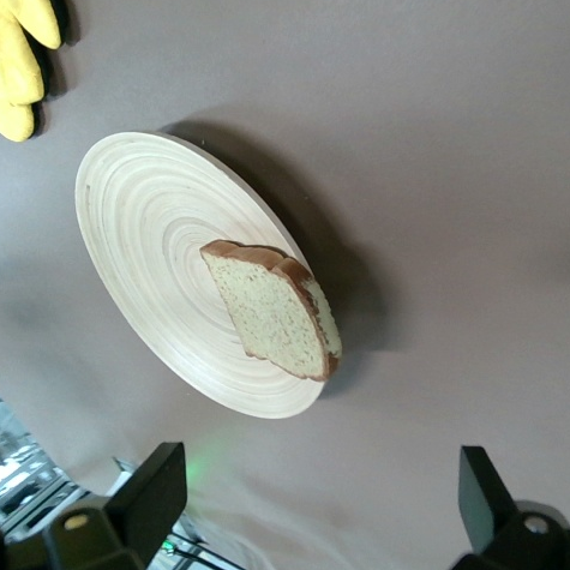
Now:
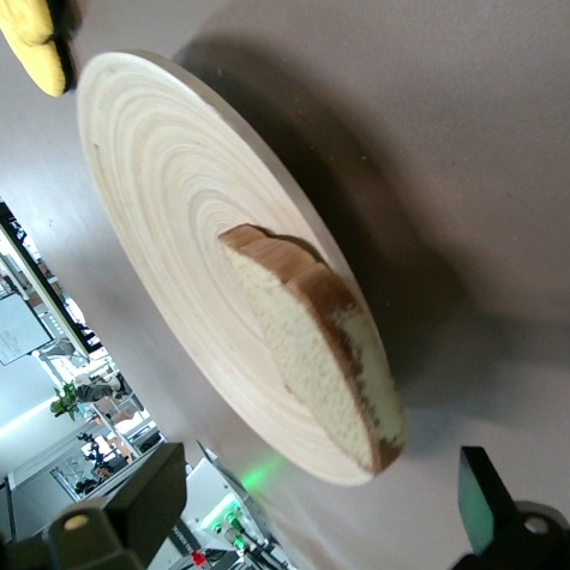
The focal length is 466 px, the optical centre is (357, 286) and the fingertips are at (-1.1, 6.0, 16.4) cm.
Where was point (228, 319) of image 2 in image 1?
[189, 314]
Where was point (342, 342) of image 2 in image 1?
[308, 297]
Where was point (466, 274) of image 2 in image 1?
[368, 261]
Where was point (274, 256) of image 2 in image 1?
[257, 256]
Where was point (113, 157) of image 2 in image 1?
[101, 195]
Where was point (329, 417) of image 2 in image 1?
[290, 354]
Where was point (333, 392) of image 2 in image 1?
[298, 332]
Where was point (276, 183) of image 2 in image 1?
[258, 209]
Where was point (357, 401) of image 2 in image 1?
[316, 329]
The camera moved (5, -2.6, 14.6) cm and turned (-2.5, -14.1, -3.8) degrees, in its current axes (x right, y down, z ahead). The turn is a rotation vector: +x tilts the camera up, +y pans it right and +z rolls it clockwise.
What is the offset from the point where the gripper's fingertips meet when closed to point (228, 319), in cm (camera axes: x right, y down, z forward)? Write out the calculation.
In image 1: (189, 314)
Lens distortion: small
Without the rotation = (189, 314) rotated by (2.5, 14.1, 3.8) degrees = (310, 286)
Parallax in x = 310 - 228 = 82 px
Pixels from centre = 310 - 357 = -47 px
Depth = (focal length * move right - pixels from centre * move ahead) / parallax = (466 * 5 - (-47) * 14.6) / 82 = (2330 - (-686.2)) / 82 = 3016.2 / 82 = 36.8 cm
Right of the camera = (x - centre x) * depth / focal length = (228 - 357) * 36.8 / 466 = -10.2 cm
Down from the camera = (y - centre y) * depth / focal length = (319 - 286) * 36.8 / 466 = 2.6 cm
Offset = (right, down, depth) - fingertips = (-10.2, 2.6, 36.8) - (-1.1, 6.0, 16.4) = (-9.1, -3.4, 20.4) cm
Would closing now pinch that exact spot? no
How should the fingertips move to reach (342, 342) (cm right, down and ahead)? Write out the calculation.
In image 1: (308, 297)
Lens distortion: small
Without the rotation = (308, 297) rotated by (2.5, 14.1, 3.8) degrees = (423, 277)
Parallax in x = 423 - 342 = 81 px
Pixels from centre = 423 - 357 = 66 px
Depth = (focal length * move right - pixels from centre * move ahead) / parallax = (466 * 5 - 66 * 14.6) / 81 = (2330 - 963.6) / 81 = 1366.4 / 81 = 16.9 cm
Right of the camera = (x - centre x) * depth / focal length = (342 - 357) * 16.9 / 466 = -0.5 cm
Down from the camera = (y - centre y) * depth / focal length = (342 - 286) * 16.9 / 466 = 2.0 cm
Offset = (right, down, depth) - fingertips = (-0.5, 2.0, 16.9) - (-1.1, 6.0, 16.4) = (0.6, -4.0, 0.5) cm
Would closing now pinch that exact spot? no
